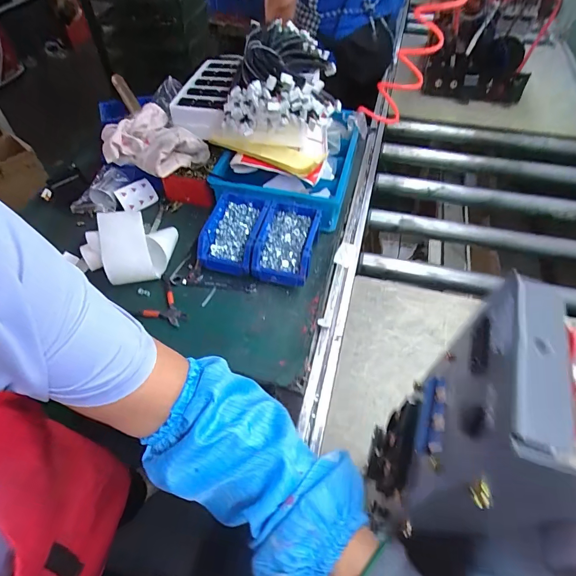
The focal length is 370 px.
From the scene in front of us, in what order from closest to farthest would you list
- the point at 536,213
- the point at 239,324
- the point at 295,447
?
the point at 295,447
the point at 239,324
the point at 536,213

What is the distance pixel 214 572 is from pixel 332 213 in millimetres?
995

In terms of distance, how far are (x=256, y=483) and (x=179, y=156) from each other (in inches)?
28.41

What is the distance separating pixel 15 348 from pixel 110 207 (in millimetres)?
662

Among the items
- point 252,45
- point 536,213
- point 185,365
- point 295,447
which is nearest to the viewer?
point 295,447

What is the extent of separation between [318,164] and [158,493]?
105.2cm

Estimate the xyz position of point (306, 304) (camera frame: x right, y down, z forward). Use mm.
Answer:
(34, 30, 673)

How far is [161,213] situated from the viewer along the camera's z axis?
0.823m

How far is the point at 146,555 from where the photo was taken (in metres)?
1.026

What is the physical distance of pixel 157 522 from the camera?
1.070m

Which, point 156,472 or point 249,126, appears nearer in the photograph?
point 156,472

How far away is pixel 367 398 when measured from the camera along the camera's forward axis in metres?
0.587

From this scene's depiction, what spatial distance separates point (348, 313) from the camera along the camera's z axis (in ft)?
2.242

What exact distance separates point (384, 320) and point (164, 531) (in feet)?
2.971

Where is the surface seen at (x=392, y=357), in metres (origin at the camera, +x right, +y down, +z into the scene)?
(0.176, 0.117, 0.626)

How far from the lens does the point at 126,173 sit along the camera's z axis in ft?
2.763

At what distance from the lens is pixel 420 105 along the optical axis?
1.134 metres

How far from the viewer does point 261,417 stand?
30.0 centimetres

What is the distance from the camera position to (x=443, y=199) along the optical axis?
3.104 feet

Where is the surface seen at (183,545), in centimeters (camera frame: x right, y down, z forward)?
(-28.9, 71.3, 103.3)

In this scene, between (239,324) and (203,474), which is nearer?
(203,474)

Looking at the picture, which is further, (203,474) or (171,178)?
(171,178)

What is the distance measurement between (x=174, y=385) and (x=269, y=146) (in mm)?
645
